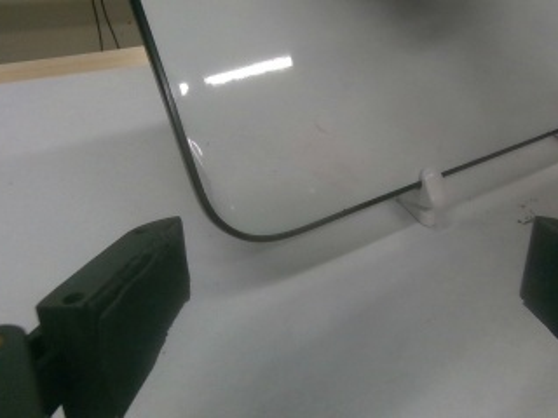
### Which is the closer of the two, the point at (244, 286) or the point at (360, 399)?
the point at (360, 399)

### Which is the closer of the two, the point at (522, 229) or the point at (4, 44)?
the point at (522, 229)

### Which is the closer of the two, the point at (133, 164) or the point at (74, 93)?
the point at (133, 164)

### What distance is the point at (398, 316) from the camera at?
17.6 centimeters

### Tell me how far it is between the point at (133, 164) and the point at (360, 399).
19.5 centimeters

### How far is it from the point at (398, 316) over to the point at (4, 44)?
134.0 centimeters

